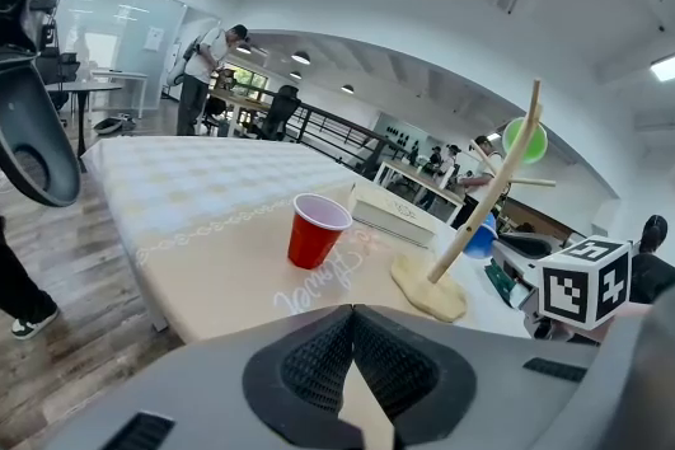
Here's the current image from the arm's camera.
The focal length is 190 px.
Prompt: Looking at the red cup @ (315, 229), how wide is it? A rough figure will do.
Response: 6 centimetres

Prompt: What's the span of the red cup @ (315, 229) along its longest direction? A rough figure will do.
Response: 9 centimetres

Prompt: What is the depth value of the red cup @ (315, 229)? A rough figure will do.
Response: 20 centimetres

